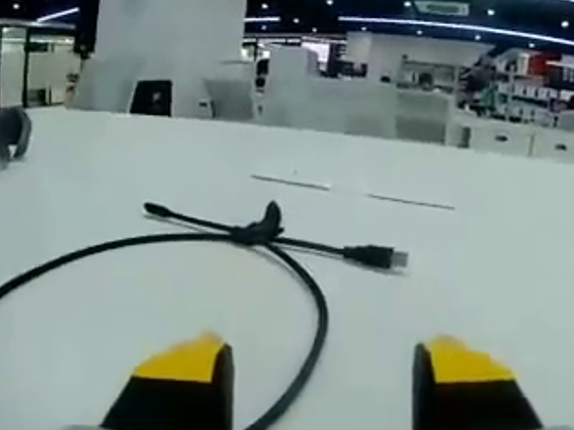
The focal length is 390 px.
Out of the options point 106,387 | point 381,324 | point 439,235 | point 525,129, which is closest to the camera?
point 106,387

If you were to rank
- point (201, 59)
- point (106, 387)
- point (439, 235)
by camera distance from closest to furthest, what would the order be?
point (106, 387) < point (439, 235) < point (201, 59)

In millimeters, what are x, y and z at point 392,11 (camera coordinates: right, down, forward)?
(1459, -2826, 4716)

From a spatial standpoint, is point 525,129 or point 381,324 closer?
point 381,324

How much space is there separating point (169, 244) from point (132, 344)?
13.5cm

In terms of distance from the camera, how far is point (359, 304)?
0.801 ft

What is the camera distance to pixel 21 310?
19.5 centimetres

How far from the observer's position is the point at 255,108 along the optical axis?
8.364ft

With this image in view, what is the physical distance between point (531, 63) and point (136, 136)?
5.529m

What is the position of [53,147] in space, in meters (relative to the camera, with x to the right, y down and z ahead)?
(-0.469, -0.117, 0.662)

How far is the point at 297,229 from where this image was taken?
1.200 feet

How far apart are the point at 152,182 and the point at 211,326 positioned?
0.326 metres

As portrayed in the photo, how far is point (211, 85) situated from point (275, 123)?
1.592 m

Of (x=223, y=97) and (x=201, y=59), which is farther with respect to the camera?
(x=201, y=59)

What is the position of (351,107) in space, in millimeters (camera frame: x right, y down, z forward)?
(206, -342, 1182)

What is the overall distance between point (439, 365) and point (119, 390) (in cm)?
14.1

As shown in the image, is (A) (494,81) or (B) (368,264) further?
(A) (494,81)

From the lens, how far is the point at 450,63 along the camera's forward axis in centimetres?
489.2

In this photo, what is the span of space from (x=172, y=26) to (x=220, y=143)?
2289 mm

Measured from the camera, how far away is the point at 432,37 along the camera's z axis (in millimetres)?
4875

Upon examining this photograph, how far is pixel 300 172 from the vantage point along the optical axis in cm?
58.1

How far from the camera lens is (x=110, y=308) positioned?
0.716ft

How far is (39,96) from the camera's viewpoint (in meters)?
5.437
